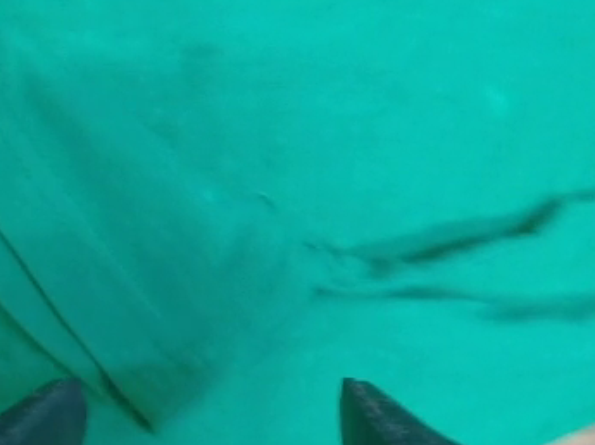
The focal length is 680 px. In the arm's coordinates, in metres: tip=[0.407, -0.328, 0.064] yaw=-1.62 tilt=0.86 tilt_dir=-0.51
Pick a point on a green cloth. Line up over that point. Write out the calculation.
Green cloth: at (207, 157)
Going straight down, the gripper lands at: (139, 355)
Offset right in the image: about 0.021 m
Offset up in the image: about 0.056 m
Image right, in the arm's axes = (cos(yaw), sin(yaw)) = (cos(-1.62), sin(-1.62)) = (-0.049, -0.999)
Image up, in the arm's axes = (-sin(yaw), cos(yaw)) = (0.999, -0.049)
Move = offset right * image right + offset up * image up = 0.021 * (-0.049, -0.999) + 0.056 * (0.999, -0.049) = (0.055, -0.024) m
Target = tip + move = (0.407, -0.328) + (0.055, -0.024) = (0.462, -0.352) m
Distance to move = sqrt(0.055^2 + (-0.024)^2) = 0.060 m
Lined up before moving (within 0.02 m)? 0.060 >= 0.02, so no
